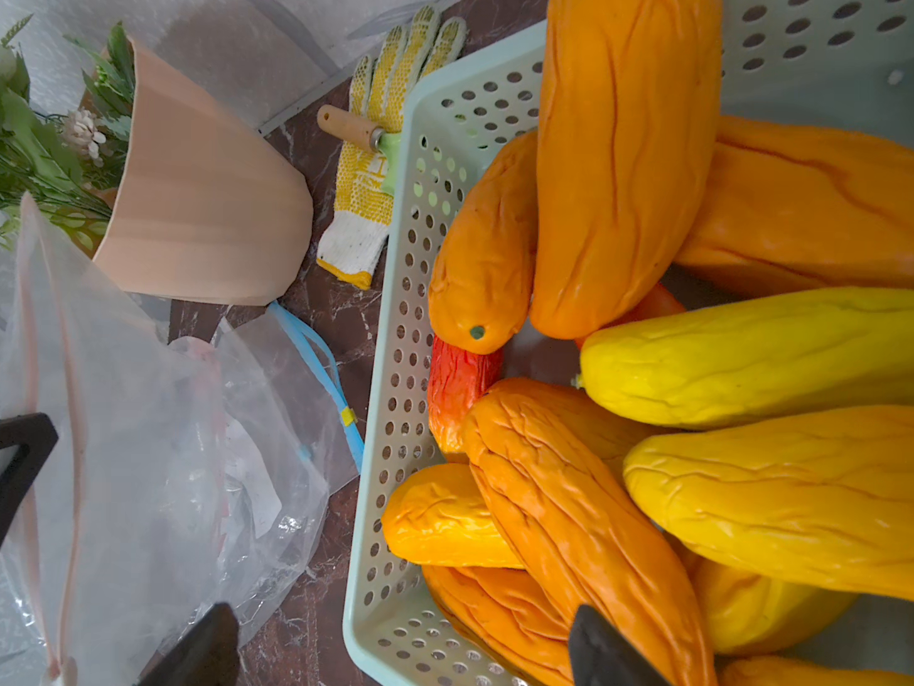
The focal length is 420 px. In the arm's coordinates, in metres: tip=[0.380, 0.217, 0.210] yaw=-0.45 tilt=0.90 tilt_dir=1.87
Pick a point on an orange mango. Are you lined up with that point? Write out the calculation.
Orange mango: pixel (579, 522)
Going straight down, the gripper lands at: (566, 543)
Error right in the picture ≈ 0.005 m
Error up in the picture ≈ 0.008 m
Picture right, in the arm's axes = (cos(yaw), sin(yaw)) = (cos(-0.45), sin(-0.45)) = (0.900, -0.435)
Picture up, in the arm's axes = (-sin(yaw), cos(yaw)) = (0.435, 0.900)
Move = error right · picture right + error up · picture up = 0.005 · (0.900, -0.435) + 0.008 · (0.435, 0.900) = (0.008, 0.005) m
Target = tip + move = (0.380, 0.217) + (0.008, 0.005) = (0.388, 0.222) m
Length of the move = √(0.008² + 0.005²) = 0.009 m
Lined up (within 0.02 m)? 0.009 < 0.02, so yes
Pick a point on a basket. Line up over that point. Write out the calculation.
Basket: pixel (384, 424)
Going straight down, the gripper lands at: (566, 543)
Error right in the picture ≈ -0.120 m
Error up in the picture ≈ 0.049 m
Picture right, in the arm's axes = (cos(yaw), sin(yaw)) = (cos(-0.45), sin(-0.45)) = (0.900, -0.435)
Picture up, in the arm's axes = (-sin(yaw), cos(yaw)) = (0.435, 0.900)
Move = error right · picture right + error up · picture up = -0.120 · (0.900, -0.435) + 0.049 · (0.435, 0.900) = (-0.087, 0.096) m
Target = tip + move = (0.380, 0.217) + (-0.087, 0.096) = (0.293, 0.313) m
Length of the move = √((-0.087)² + 0.096²) = 0.130 m
Lined up before the move (within 0.02 m)? 0.130 ≥ 0.02, so no
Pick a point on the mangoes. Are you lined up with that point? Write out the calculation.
Mangoes: pixel (788, 352)
Going straight down, the gripper lands at: (566, 543)
Error right in the picture ≈ 0.074 m
Error up in the picture ≈ 0.068 m
Picture right, in the arm's axes = (cos(yaw), sin(yaw)) = (cos(-0.45), sin(-0.45)) = (0.900, -0.435)
Picture up, in the arm's axes = (-sin(yaw), cos(yaw)) = (0.435, 0.900)
Move = error right · picture right + error up · picture up = 0.074 · (0.900, -0.435) + 0.068 · (0.435, 0.900) = (0.096, 0.029) m
Target = tip + move = (0.380, 0.217) + (0.096, 0.029) = (0.476, 0.246) m
Length of the move = √(0.096² + 0.029²) = 0.100 m
Lined up (within 0.02 m)? 0.100 ≥ 0.02, so no
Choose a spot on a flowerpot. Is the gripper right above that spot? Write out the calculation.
Flowerpot: pixel (201, 215)
Going straight down, the gripper lands at: (566, 543)
Error right in the picture ≈ -0.276 m
Error up in the picture ≈ 0.212 m
Picture right, in the arm's axes = (cos(yaw), sin(yaw)) = (cos(-0.45), sin(-0.45)) = (0.900, -0.435)
Picture up, in the arm's axes = (-sin(yaw), cos(yaw)) = (0.435, 0.900)
Move = error right · picture right + error up · picture up = -0.276 · (0.900, -0.435) + 0.212 · (0.435, 0.900) = (-0.156, 0.311) m
Target = tip + move = (0.380, 0.217) + (-0.156, 0.311) = (0.224, 0.528) m
Length of the move = √((-0.156)² + 0.311²) = 0.348 m
Lined up (within 0.02 m)? 0.348 ≥ 0.02, so no
